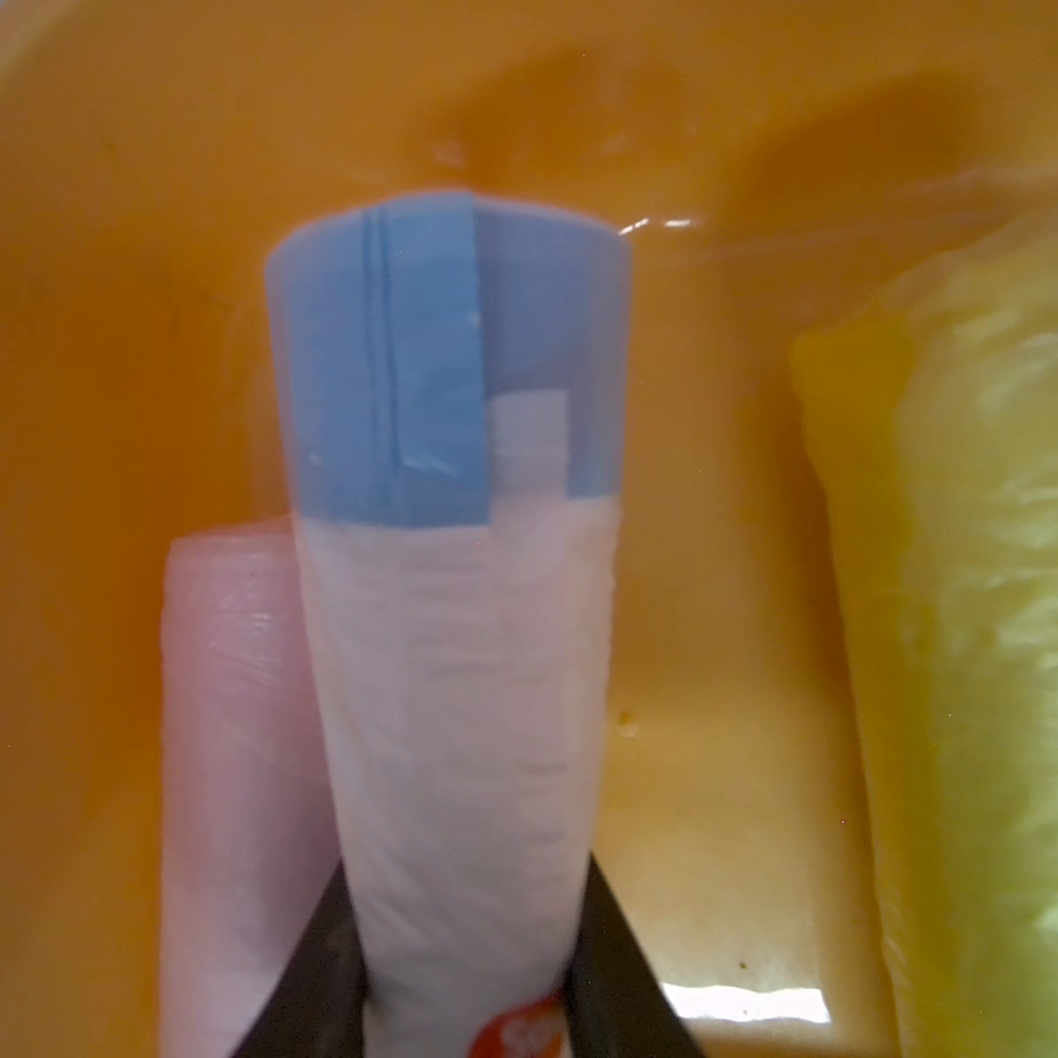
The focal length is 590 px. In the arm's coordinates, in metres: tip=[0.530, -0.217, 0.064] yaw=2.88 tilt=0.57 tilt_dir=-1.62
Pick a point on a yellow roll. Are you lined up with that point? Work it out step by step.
Yellow roll: pixel (1052, 596)
Going straight down, the gripper lands at: (454, 854)
Gap right in the picture ≈ 0.084 m
Gap up in the picture ≈ 0.039 m
Picture right, in the arm's axes = (cos(yaw), sin(yaw)) = (cos(2.88), sin(2.88)) = (-0.966, 0.259)
Picture up, in the arm's axes = (-sin(yaw), cos(yaw)) = (-0.259, -0.966)
Move = gap right * picture right + gap up * picture up = 0.084 * (-0.966, 0.259) + 0.039 * (-0.259, -0.966) = (-0.091, -0.016) m
Goal = tip + move = (0.530, -0.217) + (-0.091, -0.016) = (0.439, -0.233) m
Distance to move = sqrt((-0.091)^2 + (-0.016)^2) = 0.092 m
Lined up (within 0.02 m)? 0.092 >= 0.02, so no
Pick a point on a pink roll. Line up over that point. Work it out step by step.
Pink roll: pixel (236, 733)
Going straight down, the gripper lands at: (454, 854)
Gap right in the picture ≈ -0.037 m
Gap up in the picture ≈ 0.017 m
Picture right, in the arm's axes = (cos(yaw), sin(yaw)) = (cos(2.88), sin(2.88)) = (-0.966, 0.259)
Picture up, in the arm's axes = (-sin(yaw), cos(yaw)) = (-0.259, -0.966)
Move = gap right * picture right + gap up * picture up = -0.037 * (-0.966, 0.259) + 0.017 * (-0.259, -0.966) = (0.031, -0.026) m
Goal = tip + move = (0.530, -0.217) + (0.031, -0.026) = (0.561, -0.243) m
Distance to move = sqrt(0.031^2 + (-0.026)^2) = 0.040 m
Lined up before moving (within 0.02 m)? 0.040 >= 0.02, so no
